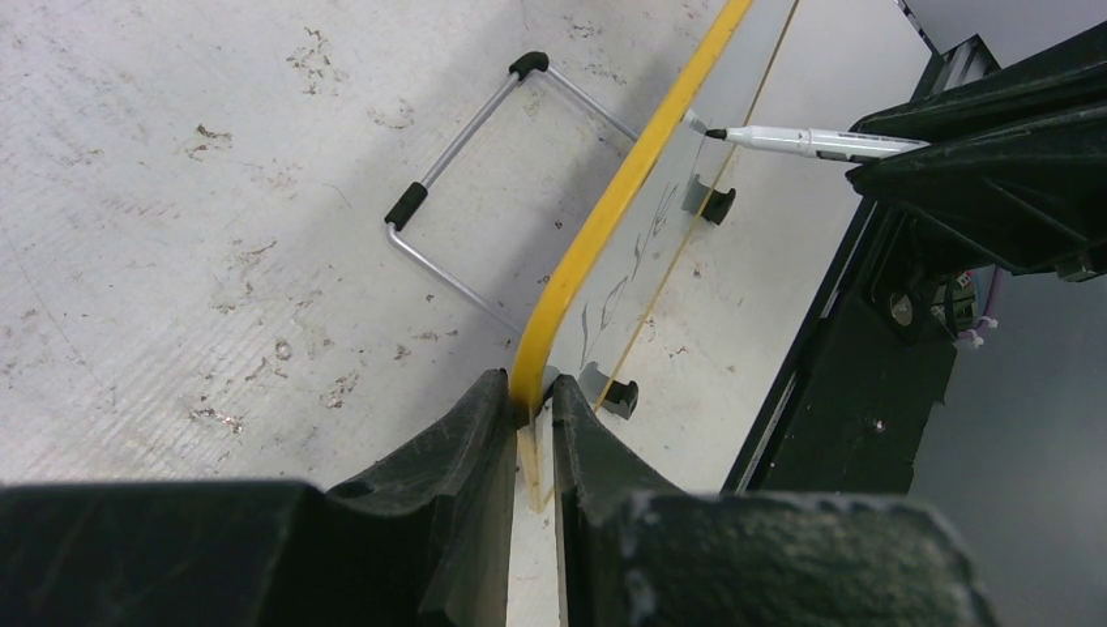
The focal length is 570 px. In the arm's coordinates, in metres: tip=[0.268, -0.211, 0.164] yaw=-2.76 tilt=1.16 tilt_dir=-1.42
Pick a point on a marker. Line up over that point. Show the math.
Marker: pixel (808, 143)
Going straight down, the gripper lands at: (401, 411)
Gap right in the image ~ 0.098 m
Gap up in the image ~ 0.089 m
Image right, in the arm's axes = (cos(yaw), sin(yaw)) = (cos(-2.76), sin(-2.76)) = (-0.928, -0.372)
Image up, in the arm's axes = (-sin(yaw), cos(yaw)) = (0.372, -0.928)
Move = gap right * image right + gap up * image up = 0.098 * (-0.928, -0.372) + 0.089 * (0.372, -0.928) = (-0.058, -0.119) m
Target = tip + move = (0.268, -0.211) + (-0.058, -0.119) = (0.210, -0.330) m
Distance to move = sqrt((-0.058)**2 + (-0.119)**2) = 0.132 m
Lined up already (within 0.02 m)? 0.132 >= 0.02, so no
